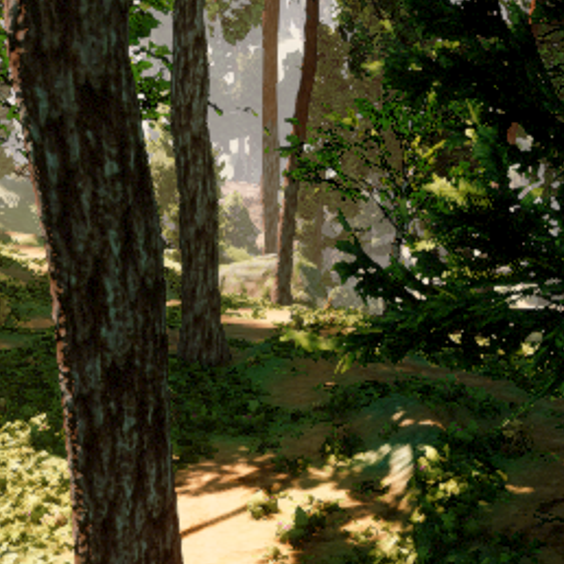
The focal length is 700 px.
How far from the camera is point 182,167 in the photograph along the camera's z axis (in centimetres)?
1840

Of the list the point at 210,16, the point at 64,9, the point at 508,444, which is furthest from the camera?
the point at 210,16

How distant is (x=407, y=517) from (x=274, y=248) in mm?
46789

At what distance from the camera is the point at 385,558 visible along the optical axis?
8844mm

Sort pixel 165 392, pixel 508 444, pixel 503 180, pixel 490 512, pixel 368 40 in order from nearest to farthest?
pixel 503 180 < pixel 165 392 < pixel 490 512 < pixel 508 444 < pixel 368 40

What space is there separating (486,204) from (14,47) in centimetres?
389

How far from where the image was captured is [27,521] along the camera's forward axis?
34.8ft

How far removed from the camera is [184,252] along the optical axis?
1876 centimetres

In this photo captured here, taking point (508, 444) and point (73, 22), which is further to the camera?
point (508, 444)

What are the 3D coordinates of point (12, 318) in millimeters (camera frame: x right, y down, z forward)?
(-7913, 1369, 22884)

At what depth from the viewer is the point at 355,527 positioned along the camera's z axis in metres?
9.94

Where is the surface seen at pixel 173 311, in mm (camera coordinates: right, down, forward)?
(-3954, 1383, 28145)

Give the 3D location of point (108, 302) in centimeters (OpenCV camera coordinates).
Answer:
(-137, 24, 612)

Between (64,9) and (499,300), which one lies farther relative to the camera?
(64,9)

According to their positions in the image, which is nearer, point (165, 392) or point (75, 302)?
point (75, 302)

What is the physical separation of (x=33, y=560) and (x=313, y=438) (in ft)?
19.2

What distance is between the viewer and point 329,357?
18403mm

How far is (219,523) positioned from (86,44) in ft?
22.5

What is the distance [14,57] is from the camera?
600cm

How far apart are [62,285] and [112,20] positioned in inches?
79.7

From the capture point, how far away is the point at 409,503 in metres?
10.4

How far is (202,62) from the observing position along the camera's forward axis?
18264 millimetres

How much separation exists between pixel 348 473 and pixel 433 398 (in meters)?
2.80
